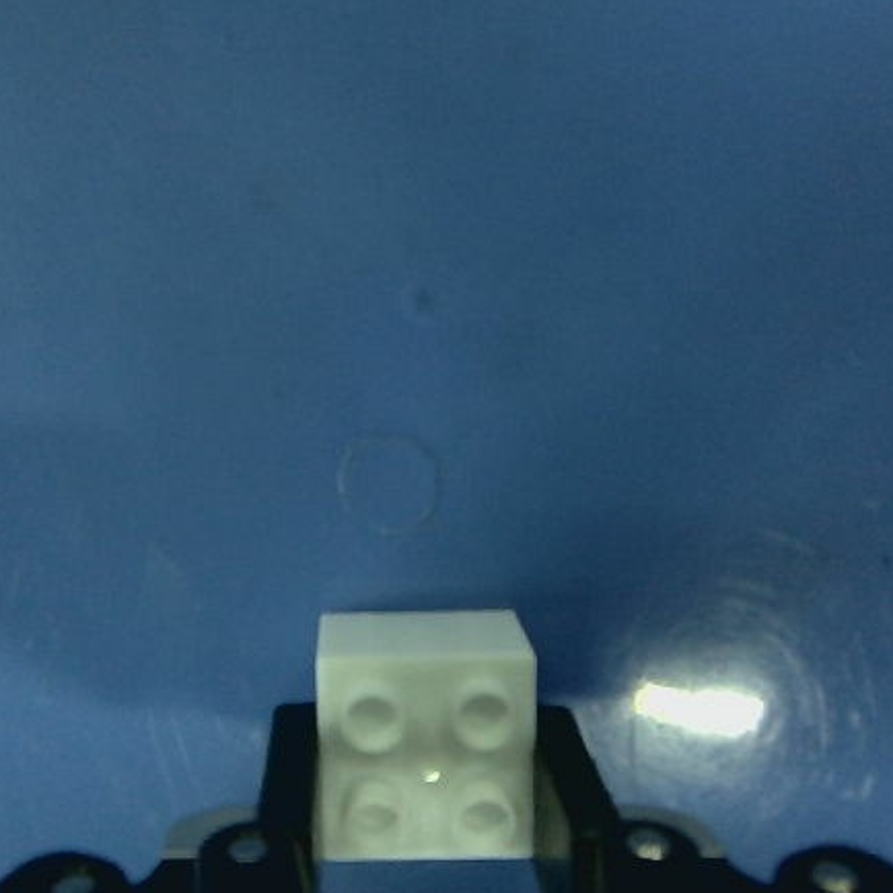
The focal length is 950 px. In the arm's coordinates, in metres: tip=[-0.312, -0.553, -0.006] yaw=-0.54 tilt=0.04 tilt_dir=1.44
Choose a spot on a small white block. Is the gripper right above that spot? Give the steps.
Small white block: at (422, 692)
Spot straight below the gripper: (431, 755)
Gap right in the image ≈ -0.001 m
Gap up in the image ≈ 0.018 m
Image right, in the arm's axes = (cos(yaw), sin(yaw)) = (cos(-0.54), sin(-0.54)) = (0.858, -0.514)
Image up, in the arm's axes = (-sin(yaw), cos(yaw)) = (0.514, 0.858)
Move = gap right × image right + gap up × image up = -0.001 × (0.858, -0.514) + 0.018 × (0.514, 0.858) = (0.008, 0.016) m
Target = tip + move = (-0.312, -0.553) + (0.008, 0.016) = (-0.304, -0.537) m
Length of the move = √(0.008² + 0.016²) = 0.018 m
Lined up (within 0.02 m)? 0.018 < 0.02, so yes
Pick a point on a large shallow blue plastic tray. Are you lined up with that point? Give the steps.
Large shallow blue plastic tray: at (184, 287)
Spot straight below the gripper: (431, 755)
Gap right in the image ≈ -0.038 m
Gap up in the image ≈ 0.079 m
Image right, in the arm's axes = (cos(yaw), sin(yaw)) = (cos(-0.54), sin(-0.54)) = (0.858, -0.514)
Image up, in the arm's axes = (-sin(yaw), cos(yaw)) = (0.514, 0.858)
Move = gap right × image right + gap up × image up = -0.038 × (0.858, -0.514) + 0.079 × (0.514, 0.858) = (0.008, 0.087) m
Target = tip + move = (-0.312, -0.553) + (0.008, 0.087) = (-0.304, -0.466) m
Length of the move = √(0.008² + 0.087²) = 0.087 m
Lined up (within 0.02 m)? 0.087 ≥ 0.02, so no
